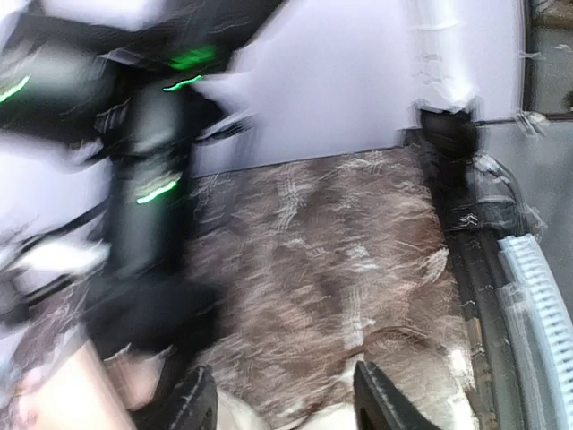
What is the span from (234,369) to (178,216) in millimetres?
231

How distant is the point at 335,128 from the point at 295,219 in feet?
0.863

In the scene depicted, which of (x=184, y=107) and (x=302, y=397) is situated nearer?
(x=184, y=107)

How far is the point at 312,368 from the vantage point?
27.9 cm

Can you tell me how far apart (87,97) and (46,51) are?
0.107 ft

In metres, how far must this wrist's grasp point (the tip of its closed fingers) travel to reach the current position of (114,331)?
0.078

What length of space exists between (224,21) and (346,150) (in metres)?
0.563

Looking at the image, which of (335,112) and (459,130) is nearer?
(459,130)

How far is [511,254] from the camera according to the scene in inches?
11.76

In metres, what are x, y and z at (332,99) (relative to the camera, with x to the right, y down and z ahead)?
(0.108, -0.234, 0.582)

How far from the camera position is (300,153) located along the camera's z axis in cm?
67.7

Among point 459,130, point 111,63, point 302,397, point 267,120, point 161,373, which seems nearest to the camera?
point 111,63

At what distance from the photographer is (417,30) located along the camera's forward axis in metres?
0.284

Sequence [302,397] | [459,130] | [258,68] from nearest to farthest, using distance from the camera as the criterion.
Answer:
[302,397], [459,130], [258,68]

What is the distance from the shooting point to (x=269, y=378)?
281 mm

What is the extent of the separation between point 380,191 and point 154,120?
394 millimetres

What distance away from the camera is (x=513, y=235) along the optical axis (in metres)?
0.318

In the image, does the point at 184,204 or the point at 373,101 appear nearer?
the point at 184,204

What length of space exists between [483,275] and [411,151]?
298mm

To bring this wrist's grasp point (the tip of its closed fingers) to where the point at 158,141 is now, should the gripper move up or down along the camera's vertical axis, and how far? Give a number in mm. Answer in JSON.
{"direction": "up", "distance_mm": 89}

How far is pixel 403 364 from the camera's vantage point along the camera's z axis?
254mm

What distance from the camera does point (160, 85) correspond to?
13.3 centimetres

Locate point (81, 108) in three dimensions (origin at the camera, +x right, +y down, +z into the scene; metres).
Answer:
(-0.086, -0.047, 0.110)

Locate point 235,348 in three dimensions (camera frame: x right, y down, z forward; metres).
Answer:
(-0.049, 0.147, 0.318)

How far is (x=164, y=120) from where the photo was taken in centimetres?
13.4

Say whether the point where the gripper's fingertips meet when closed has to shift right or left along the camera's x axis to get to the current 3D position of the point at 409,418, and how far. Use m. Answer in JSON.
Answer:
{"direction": "right", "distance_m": 0.028}

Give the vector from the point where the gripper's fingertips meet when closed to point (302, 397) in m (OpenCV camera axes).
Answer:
(0.020, 0.118, 0.165)
